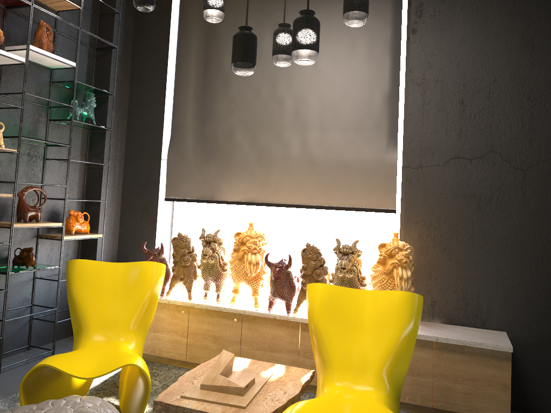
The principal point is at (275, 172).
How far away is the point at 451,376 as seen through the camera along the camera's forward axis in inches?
120

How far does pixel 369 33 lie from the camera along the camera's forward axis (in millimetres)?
4035

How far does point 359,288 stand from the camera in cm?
331

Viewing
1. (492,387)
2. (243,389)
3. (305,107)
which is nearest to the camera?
(243,389)

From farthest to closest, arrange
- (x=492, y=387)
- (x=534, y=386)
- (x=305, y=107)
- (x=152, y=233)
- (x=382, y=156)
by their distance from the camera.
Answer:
1. (x=152, y=233)
2. (x=305, y=107)
3. (x=382, y=156)
4. (x=534, y=386)
5. (x=492, y=387)

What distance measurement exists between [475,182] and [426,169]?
0.35 metres

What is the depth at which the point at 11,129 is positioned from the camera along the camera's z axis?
377 centimetres

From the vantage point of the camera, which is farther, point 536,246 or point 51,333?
point 51,333

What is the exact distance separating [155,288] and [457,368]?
6.65ft

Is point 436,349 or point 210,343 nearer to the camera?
point 436,349

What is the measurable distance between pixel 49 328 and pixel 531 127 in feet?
13.9

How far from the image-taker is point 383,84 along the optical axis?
13.0ft

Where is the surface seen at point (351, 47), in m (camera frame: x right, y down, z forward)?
(0.65, -1.07, 4.08)

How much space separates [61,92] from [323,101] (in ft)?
7.63

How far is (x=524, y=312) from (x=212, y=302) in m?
2.26

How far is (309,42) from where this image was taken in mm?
2065

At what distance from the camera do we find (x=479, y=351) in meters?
2.99

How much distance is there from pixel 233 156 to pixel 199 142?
0.40 metres

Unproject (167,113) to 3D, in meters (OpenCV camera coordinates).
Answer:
(-1.07, -0.58, 4.72)

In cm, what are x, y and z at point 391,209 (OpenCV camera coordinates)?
(94, 30, 385)

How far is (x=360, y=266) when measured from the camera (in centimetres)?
335

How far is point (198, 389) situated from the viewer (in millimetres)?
2536

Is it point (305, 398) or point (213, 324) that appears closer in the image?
point (305, 398)
